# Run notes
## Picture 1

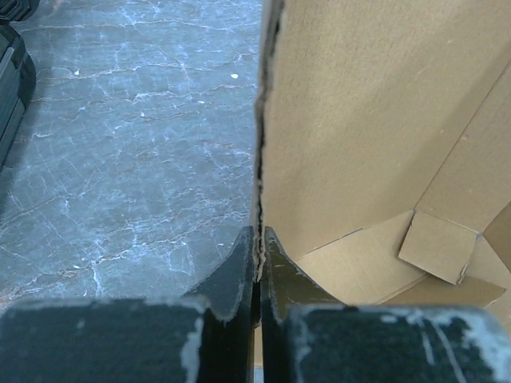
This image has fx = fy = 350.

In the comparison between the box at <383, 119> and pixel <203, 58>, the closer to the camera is the box at <383, 119>.
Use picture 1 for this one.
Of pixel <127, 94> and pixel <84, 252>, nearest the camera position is pixel <84, 252>.
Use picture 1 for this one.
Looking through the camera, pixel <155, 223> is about 0.284 m away.
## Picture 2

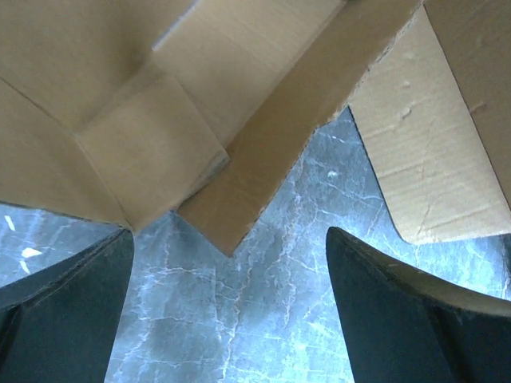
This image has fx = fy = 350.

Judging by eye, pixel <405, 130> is 0.192 m from the camera.
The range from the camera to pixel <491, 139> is 0.175 m.
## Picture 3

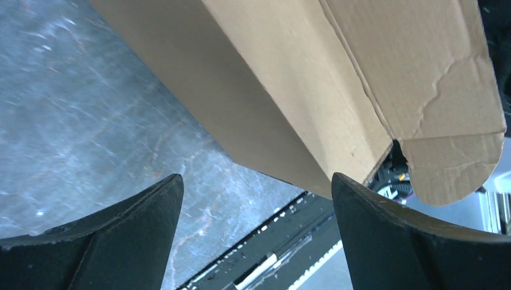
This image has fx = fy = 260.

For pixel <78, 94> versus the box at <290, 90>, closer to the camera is the box at <290, 90>.
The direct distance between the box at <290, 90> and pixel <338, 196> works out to 0.061 m.
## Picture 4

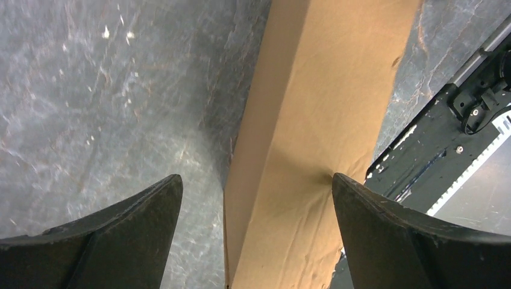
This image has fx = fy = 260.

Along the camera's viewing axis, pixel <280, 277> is 0.159 m out.
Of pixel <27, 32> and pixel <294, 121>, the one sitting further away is pixel <27, 32>.
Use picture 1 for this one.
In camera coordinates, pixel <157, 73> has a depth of 0.360 m.
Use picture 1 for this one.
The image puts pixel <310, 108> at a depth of 0.153 m.
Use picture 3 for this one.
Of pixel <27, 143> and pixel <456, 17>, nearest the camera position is pixel <456, 17>.
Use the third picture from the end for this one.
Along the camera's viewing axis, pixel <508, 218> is 0.180 m out.
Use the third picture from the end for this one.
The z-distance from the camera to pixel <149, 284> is 0.167 m.
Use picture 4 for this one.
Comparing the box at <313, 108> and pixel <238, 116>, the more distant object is pixel <238, 116>.
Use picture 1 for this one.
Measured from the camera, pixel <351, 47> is 0.141 m away.
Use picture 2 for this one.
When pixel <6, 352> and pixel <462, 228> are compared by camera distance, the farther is pixel <462, 228>.
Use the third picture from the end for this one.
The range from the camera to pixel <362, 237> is 0.190 m.
